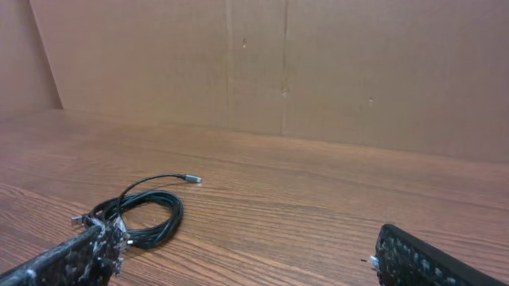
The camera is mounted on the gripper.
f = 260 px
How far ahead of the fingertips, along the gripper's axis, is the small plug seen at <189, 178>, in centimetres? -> 33 cm.
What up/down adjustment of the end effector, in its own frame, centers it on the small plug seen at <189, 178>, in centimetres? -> 18 cm down.
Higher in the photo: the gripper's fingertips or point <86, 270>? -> The gripper's fingertips.
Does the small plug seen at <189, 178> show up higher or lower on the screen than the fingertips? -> Higher.
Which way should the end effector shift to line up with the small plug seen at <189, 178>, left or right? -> Left.
